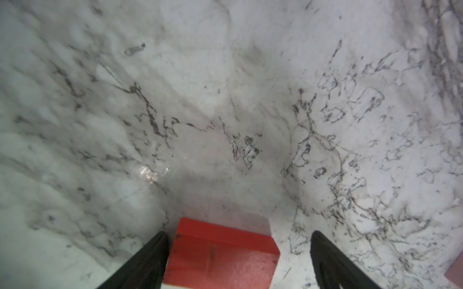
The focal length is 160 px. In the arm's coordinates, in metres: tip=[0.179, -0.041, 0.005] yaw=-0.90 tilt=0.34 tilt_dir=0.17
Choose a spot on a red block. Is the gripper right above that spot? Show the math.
Red block: pixel (219, 257)
Where the gripper would land: (236, 238)
Offset right in the picture ≈ -0.011 m
Offset up in the picture ≈ 0.001 m
Picture right, in the arm's axes = (cos(yaw), sin(yaw)) = (cos(-0.90), sin(-0.90)) = (0.622, -0.783)
Picture up, in the arm's axes = (-sin(yaw), cos(yaw)) = (0.783, 0.622)
Move = offset right × picture right + offset up × picture up = -0.011 × (0.622, -0.783) + 0.001 × (0.783, 0.622) = (-0.006, 0.009) m
Target = tip + move = (0.179, -0.041) + (-0.006, 0.009) = (0.173, -0.032) m
Length of the move = √((-0.006)² + 0.009²) = 0.011 m
Lined up (within 0.02 m)? 0.011 < 0.02, so yes
